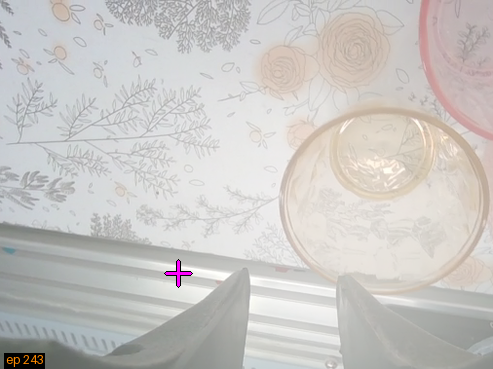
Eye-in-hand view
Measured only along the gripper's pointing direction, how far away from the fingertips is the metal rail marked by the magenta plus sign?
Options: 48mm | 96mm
96mm
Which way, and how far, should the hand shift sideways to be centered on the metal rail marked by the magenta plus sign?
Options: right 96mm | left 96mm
left 96mm
